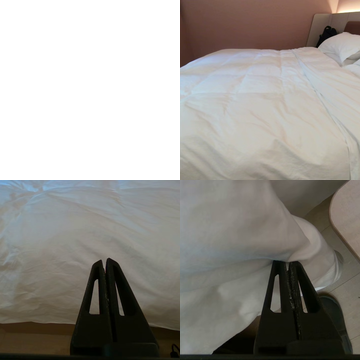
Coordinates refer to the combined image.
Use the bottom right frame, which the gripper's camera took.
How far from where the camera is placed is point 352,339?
2.174ft

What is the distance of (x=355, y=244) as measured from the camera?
0.128m

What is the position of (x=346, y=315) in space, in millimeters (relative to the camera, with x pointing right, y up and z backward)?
(315, -188, -647)

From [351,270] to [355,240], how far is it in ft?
1.774

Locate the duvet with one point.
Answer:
[198, 243]

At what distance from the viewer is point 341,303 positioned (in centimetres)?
64.3

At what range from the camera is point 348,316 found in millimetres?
646

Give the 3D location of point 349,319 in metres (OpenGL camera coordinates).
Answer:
(0.327, -0.205, -0.648)

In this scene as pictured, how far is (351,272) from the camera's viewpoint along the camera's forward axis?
0.610 meters

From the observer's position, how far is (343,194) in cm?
12.5

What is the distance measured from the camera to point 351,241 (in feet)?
0.422

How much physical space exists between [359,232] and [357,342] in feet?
2.300

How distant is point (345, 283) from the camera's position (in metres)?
0.624

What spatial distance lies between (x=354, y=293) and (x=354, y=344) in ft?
0.750

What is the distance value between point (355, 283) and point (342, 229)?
22.21 inches
